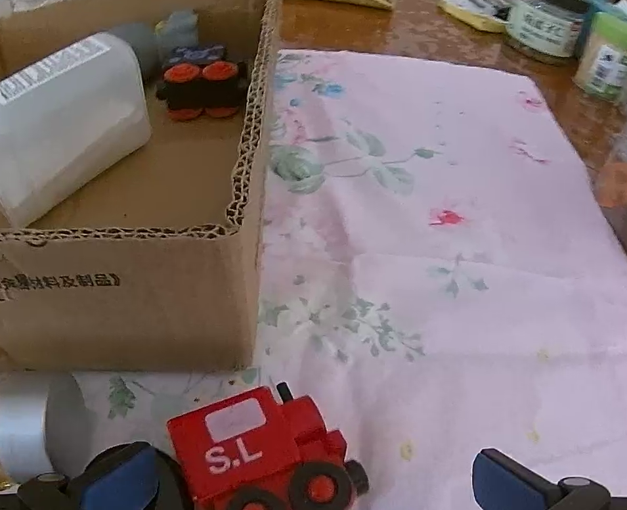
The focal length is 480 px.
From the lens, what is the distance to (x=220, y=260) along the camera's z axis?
0.128m

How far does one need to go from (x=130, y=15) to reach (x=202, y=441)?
11.24 inches

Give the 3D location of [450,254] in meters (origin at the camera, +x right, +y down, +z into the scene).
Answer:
(0.065, -0.001, 0.228)

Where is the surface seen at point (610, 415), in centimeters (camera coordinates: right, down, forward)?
(13.0, 6.5, 17.6)

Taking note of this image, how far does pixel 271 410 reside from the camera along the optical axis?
0.146m

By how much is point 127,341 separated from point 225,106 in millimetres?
154

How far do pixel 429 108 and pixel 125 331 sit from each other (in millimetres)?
248

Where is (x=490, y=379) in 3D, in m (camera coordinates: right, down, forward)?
(0.072, 0.049, 0.185)

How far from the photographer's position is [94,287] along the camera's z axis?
0.435ft

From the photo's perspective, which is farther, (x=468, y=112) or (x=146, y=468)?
(x=468, y=112)

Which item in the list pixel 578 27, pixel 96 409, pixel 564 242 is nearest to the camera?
pixel 96 409

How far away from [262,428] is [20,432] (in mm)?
76

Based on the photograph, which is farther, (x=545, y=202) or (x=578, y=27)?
(x=578, y=27)

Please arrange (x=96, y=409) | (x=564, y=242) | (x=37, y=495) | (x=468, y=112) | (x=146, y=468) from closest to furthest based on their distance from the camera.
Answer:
(x=37, y=495) < (x=146, y=468) < (x=96, y=409) < (x=564, y=242) < (x=468, y=112)

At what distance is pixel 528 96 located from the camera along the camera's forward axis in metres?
0.348

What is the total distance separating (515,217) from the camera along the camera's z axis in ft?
0.823

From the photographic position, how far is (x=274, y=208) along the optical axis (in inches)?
9.51

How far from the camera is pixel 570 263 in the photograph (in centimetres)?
23.3

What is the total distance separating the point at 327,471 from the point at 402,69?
1.010 ft

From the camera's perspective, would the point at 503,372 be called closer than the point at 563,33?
Yes

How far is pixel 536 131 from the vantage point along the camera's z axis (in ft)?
1.036

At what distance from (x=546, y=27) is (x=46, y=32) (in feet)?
1.355

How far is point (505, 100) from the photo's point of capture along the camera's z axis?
33.9cm
